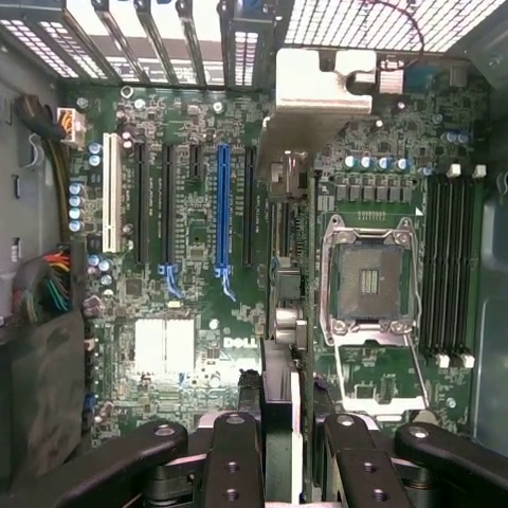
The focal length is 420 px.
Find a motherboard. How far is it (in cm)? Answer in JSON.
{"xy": [189, 349], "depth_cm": 32.0}
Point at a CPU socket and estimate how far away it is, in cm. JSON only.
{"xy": [369, 278], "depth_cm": 32.8}
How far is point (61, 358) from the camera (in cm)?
26.0
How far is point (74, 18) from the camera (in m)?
0.211
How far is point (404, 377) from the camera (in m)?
0.337
